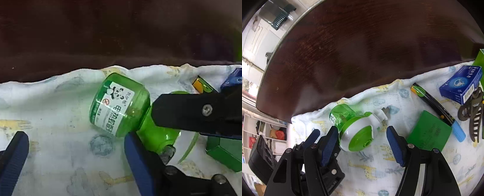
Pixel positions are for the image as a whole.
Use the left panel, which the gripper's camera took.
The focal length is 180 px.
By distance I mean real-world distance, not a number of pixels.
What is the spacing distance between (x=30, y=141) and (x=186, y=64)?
18.6 centimetres

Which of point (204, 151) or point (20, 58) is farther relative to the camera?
point (204, 151)

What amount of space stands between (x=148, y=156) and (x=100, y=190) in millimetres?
53

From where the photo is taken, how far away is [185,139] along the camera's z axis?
112 millimetres

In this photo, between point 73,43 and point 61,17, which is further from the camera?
point 73,43

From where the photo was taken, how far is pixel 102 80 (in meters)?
0.143

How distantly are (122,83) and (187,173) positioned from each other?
10.7cm

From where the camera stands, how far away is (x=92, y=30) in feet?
0.391

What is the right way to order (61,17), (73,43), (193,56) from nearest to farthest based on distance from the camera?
(61,17), (73,43), (193,56)

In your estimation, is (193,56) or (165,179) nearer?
(165,179)

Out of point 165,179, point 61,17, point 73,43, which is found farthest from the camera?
point 73,43

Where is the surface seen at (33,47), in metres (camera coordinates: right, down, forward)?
(-0.059, -0.035, 0.108)

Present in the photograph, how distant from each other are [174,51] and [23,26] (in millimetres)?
146

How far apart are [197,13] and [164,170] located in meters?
0.144

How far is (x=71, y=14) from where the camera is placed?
102 mm

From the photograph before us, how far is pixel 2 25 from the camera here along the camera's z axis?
84 mm

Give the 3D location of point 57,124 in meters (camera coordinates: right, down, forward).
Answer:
(-0.051, 0.022, 0.138)

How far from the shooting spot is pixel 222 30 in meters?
0.190

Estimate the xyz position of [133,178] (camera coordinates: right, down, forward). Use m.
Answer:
(0.013, 0.064, 0.133)

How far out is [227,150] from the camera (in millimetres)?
158

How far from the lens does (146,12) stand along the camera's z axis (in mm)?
126

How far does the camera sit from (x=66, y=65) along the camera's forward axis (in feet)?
0.441

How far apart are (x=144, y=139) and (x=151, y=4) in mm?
97
